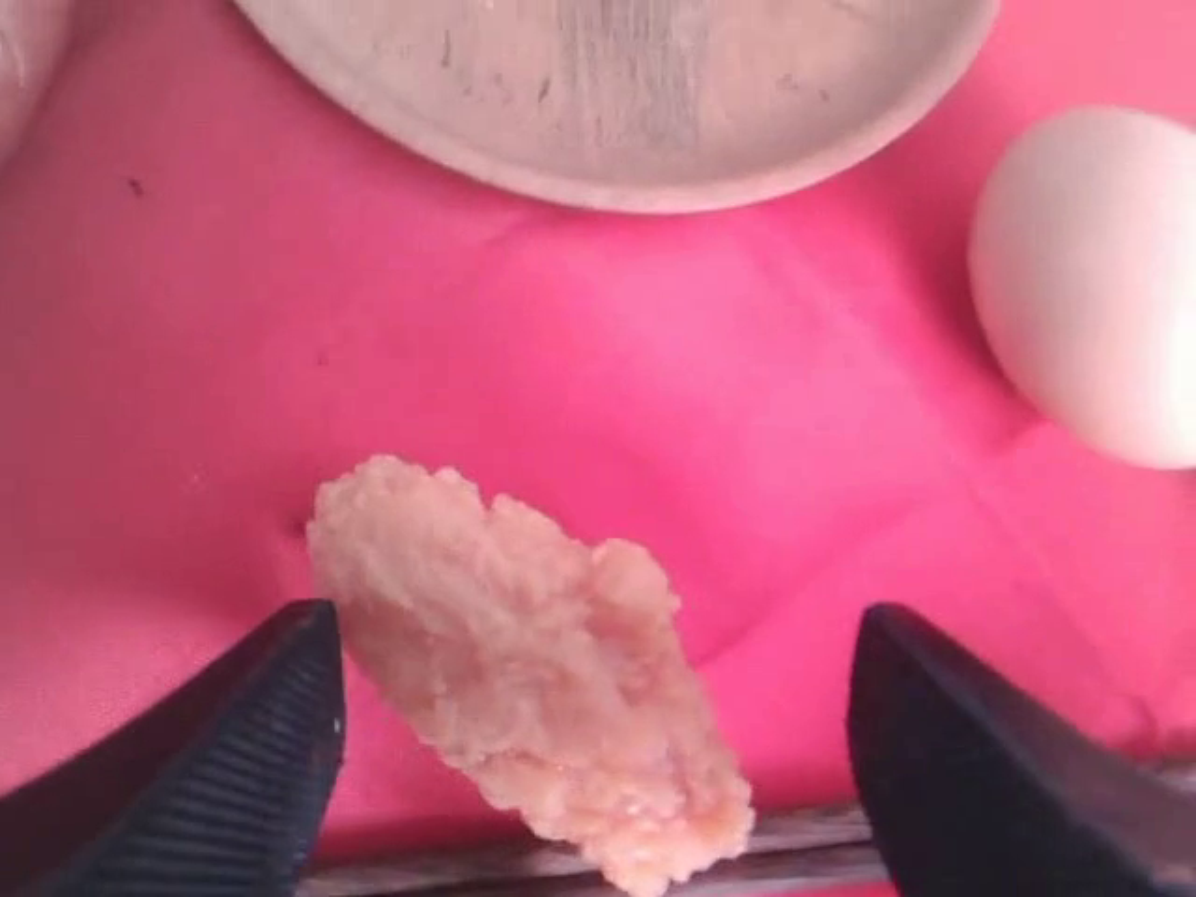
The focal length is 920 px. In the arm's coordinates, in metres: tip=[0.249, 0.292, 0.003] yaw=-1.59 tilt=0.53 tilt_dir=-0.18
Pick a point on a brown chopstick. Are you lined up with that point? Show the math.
Brown chopstick: pixel (427, 866)
Going straight down, the gripper lands at: (606, 670)
Offset right in the image ≈ -0.022 m
Offset up in the image ≈ -0.027 m
Image right, in the arm's axes = (cos(yaw), sin(yaw)) = (cos(-1.59), sin(-1.59)) = (-0.019, -1.000)
Image up, in the arm's axes = (-sin(yaw), cos(yaw)) = (1.000, -0.019)
Move = offset right × image right + offset up × image up = -0.022 × (-0.019, -1.000) + (-0.027) × (1.000, -0.019) = (-0.027, 0.023) m
New position = tip + move = (0.249, 0.292) + (-0.027, 0.023) = (0.222, 0.315) m
Distance to move = √((-0.027)² + 0.023²) = 0.035 m
Lined up (within 0.02 m)? 0.035 ≥ 0.02, so no
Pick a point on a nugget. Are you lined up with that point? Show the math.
Nugget: pixel (526, 675)
Going straight down, the gripper lands at: (606, 670)
Offset right in the image ≈ -0.011 m
Offset up in the image ≈ 0.001 m
Image right, in the arm's axes = (cos(yaw), sin(yaw)) = (cos(-1.59), sin(-1.59)) = (-0.019, -1.000)
Image up, in the arm's axes = (-sin(yaw), cos(yaw)) = (1.000, -0.019)
Move = offset right × image right + offset up × image up = -0.011 × (-0.019, -1.000) + 0.001 × (1.000, -0.019) = (0.001, 0.011) m
New position = tip + move = (0.249, 0.292) + (0.001, 0.011) = (0.250, 0.303) m
Distance to move = √(0.001² + 0.011²) = 0.011 m
Lined up (within 0.02 m)? 0.011 < 0.02, so yes
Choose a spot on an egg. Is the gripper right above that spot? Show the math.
Egg: pixel (1094, 281)
Going straight down, the gripper lands at: (606, 670)
Offset right in the image ≈ 0.069 m
Offset up in the image ≈ 0.055 m
Image right, in the arm's axes = (cos(yaw), sin(yaw)) = (cos(-1.59), sin(-1.59)) = (-0.019, -1.000)
Image up, in the arm's axes = (-sin(yaw), cos(yaw)) = (1.000, -0.019)
Move = offset right × image right + offset up × image up = 0.069 × (-0.019, -1.000) + 0.055 × (1.000, -0.019) = (0.054, -0.070) m
New position = tip + move = (0.249, 0.292) + (0.054, -0.070) = (0.303, 0.222) m
Distance to move = √(0.054² + (-0.070)²) = 0.088 m
Lined up (within 0.02 m)? 0.088 ≥ 0.02, so no
